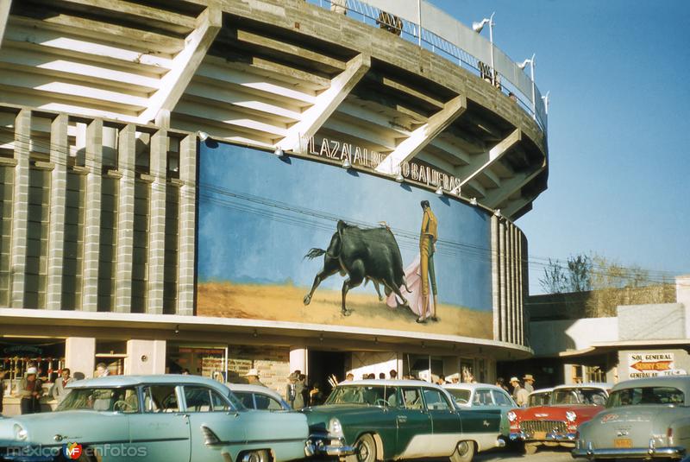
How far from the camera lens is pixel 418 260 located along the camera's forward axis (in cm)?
3027

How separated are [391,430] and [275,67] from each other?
46.4 ft

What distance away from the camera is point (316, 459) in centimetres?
1527

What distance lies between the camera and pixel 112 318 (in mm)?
22500

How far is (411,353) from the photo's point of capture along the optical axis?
32.1 metres

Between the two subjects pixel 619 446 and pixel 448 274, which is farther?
pixel 448 274

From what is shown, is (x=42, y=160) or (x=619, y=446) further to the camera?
(x=42, y=160)

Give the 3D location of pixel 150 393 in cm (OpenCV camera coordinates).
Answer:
(-262, 218, 1261)

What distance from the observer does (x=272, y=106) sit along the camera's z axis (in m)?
28.5

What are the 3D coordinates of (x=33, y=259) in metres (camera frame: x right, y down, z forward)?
(-7.36, 0.67, 22.09)

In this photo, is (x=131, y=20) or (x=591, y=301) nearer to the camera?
(x=131, y=20)

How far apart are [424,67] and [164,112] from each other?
28.9ft

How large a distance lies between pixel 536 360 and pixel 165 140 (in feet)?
96.2

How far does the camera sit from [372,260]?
28.6 m

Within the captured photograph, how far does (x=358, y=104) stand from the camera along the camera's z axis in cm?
3002

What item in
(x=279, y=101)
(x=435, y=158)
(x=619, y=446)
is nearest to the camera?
(x=619, y=446)

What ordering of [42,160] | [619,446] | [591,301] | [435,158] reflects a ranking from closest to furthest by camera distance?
1. [619,446]
2. [42,160]
3. [435,158]
4. [591,301]

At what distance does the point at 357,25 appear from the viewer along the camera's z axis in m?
27.9

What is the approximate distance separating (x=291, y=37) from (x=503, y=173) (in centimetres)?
1496

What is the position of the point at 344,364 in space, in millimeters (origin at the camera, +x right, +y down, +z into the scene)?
(-15, 4553, 31875)

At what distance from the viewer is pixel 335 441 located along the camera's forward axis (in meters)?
14.9

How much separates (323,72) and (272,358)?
8710 mm

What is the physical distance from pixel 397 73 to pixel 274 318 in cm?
901
